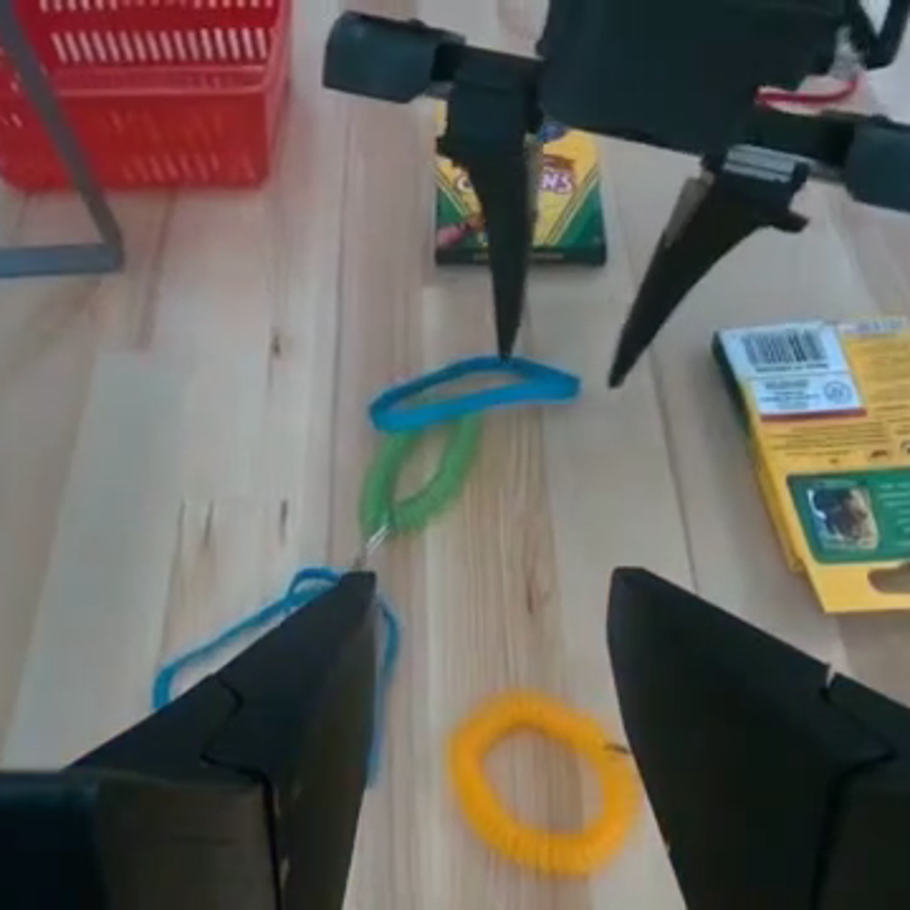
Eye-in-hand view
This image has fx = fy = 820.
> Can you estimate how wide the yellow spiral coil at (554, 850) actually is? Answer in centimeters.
I'd put it at 5.3 cm.
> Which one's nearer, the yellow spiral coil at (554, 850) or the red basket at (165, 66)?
The yellow spiral coil, I think.
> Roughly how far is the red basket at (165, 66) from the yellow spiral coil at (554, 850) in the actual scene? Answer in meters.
Estimated: 0.409 m.
